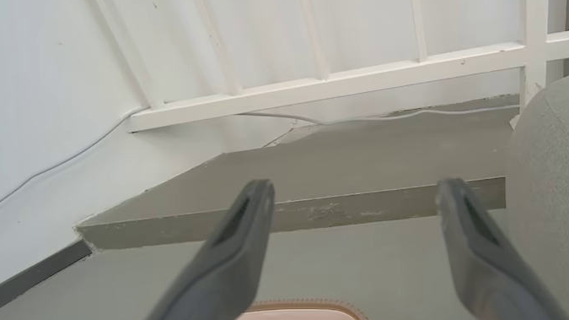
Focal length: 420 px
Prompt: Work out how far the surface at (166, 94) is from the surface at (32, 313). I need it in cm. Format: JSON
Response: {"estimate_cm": 51.7}

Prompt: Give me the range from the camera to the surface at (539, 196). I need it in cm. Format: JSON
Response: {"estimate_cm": 36.9}

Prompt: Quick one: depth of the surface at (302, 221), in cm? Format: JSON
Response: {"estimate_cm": 82.2}

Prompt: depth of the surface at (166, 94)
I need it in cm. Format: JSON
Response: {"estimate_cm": 97.5}

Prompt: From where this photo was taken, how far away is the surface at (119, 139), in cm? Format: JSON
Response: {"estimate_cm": 96.3}

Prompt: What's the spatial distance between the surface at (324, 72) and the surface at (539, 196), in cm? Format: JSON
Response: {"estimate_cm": 49.9}

